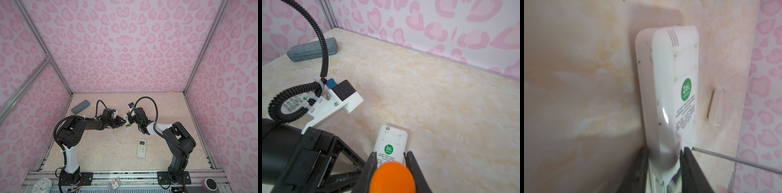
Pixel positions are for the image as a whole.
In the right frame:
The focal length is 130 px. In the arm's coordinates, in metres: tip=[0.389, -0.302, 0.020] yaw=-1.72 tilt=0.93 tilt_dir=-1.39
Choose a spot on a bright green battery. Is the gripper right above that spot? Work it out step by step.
Bright green battery: at (674, 184)
Going straight down, the gripper lands at: (662, 156)
Error right in the image ~ 0.009 m
Error up in the image ~ -0.029 m
Image right, in the arm's axes = (cos(yaw), sin(yaw)) = (cos(-1.72), sin(-1.72)) = (-0.149, -0.989)
Image up, in the arm's axes = (-sin(yaw), cos(yaw)) = (0.989, -0.149)
Move = error right * image right + error up * image up = 0.009 * (-0.149, -0.989) + (-0.029) * (0.989, -0.149) = (-0.030, -0.005) m
Target = tip + move = (0.389, -0.302) + (-0.030, -0.005) = (0.359, -0.307) m
Distance to move = sqrt((-0.030)**2 + (-0.005)**2) = 0.030 m
Lined up (within 0.02 m)? 0.030 >= 0.02, so no
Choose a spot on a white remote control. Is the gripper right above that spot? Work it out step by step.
White remote control: at (664, 83)
Going straight down, the gripper lands at: (662, 156)
Error right in the image ~ -0.008 m
Error up in the image ~ 0.050 m
Image right, in the arm's axes = (cos(yaw), sin(yaw)) = (cos(-1.72), sin(-1.72)) = (-0.149, -0.989)
Image up, in the arm's axes = (-sin(yaw), cos(yaw)) = (0.989, -0.149)
Move = error right * image right + error up * image up = -0.008 * (-0.149, -0.989) + 0.050 * (0.989, -0.149) = (0.051, 0.000) m
Target = tip + move = (0.389, -0.302) + (0.051, 0.000) = (0.440, -0.302) m
Distance to move = sqrt(0.051**2 + 0.000**2) = 0.051 m
Lined up (within 0.02 m)? 0.051 >= 0.02, so no
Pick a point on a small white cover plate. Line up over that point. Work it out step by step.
Small white cover plate: at (716, 105)
Going straight down, the gripper lands at: (662, 156)
Error right in the image ~ 0.128 m
Error up in the image ~ -0.009 m, ignoring height (the point only appears above the landing spot because of the viewpoint)
Image right, in the arm's axes = (cos(yaw), sin(yaw)) = (cos(-1.72), sin(-1.72)) = (-0.149, -0.989)
Image up, in the arm's axes = (-sin(yaw), cos(yaw)) = (0.989, -0.149)
Move = error right * image right + error up * image up = 0.128 * (-0.149, -0.989) + (-0.009) * (0.989, -0.149) = (-0.028, -0.125) m
Target = tip + move = (0.389, -0.302) + (-0.028, -0.125) = (0.361, -0.427) m
Distance to move = sqrt((-0.028)**2 + (-0.125)**2) = 0.128 m
Lined up before the move (within 0.02 m)? 0.128 >= 0.02, so no
